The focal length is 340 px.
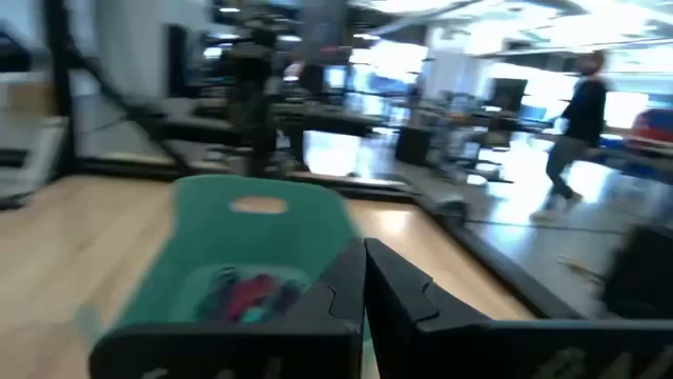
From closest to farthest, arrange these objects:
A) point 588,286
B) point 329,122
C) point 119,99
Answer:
point 119,99, point 329,122, point 588,286

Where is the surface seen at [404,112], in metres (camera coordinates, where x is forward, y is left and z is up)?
(5.414, -1.114, 1.255)

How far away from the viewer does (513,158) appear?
5015 mm

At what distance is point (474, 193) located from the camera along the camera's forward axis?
4.32 metres

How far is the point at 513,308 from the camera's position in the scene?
0.46 m

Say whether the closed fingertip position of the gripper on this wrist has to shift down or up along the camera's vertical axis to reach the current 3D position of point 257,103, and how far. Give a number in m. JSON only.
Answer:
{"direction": "up", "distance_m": 0.155}

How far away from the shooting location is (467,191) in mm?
4385

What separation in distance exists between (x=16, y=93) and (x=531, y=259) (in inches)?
194.92

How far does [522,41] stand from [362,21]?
14.598 feet

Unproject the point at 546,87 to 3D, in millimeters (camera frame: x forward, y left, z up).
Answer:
(4641, -2905, 1416)

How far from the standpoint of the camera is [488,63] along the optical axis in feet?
16.21

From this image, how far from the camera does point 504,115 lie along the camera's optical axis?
480.1cm

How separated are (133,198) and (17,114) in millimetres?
3981

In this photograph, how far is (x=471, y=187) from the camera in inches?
178.74

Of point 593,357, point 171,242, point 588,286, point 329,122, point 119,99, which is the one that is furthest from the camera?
point 588,286

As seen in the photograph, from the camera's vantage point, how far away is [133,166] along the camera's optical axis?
2.324 ft

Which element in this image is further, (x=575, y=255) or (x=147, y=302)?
(x=575, y=255)

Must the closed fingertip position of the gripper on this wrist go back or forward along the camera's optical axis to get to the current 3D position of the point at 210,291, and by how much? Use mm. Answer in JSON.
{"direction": "forward", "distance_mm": 261}

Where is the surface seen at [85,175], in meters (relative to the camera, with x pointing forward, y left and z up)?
(0.662, 0.484, 0.032)

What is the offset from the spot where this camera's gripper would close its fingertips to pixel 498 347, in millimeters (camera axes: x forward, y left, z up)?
(-73, -7, 2)

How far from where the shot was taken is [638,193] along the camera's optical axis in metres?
4.50

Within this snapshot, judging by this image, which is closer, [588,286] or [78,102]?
[78,102]

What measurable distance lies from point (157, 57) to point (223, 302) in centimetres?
588.0

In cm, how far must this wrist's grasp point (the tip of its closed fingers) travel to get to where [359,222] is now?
55.0

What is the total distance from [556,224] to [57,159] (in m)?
4.20

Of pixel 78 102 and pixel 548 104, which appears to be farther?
pixel 548 104

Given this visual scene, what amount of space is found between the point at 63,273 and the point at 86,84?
0.40m
